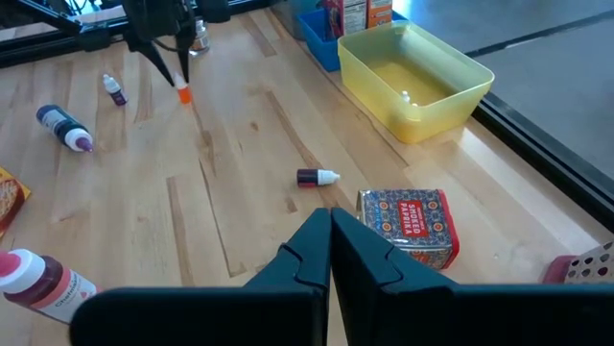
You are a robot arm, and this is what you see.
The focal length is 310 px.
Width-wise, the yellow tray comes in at 20.7 centimetres.
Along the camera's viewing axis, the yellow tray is 50.4 centimetres out.
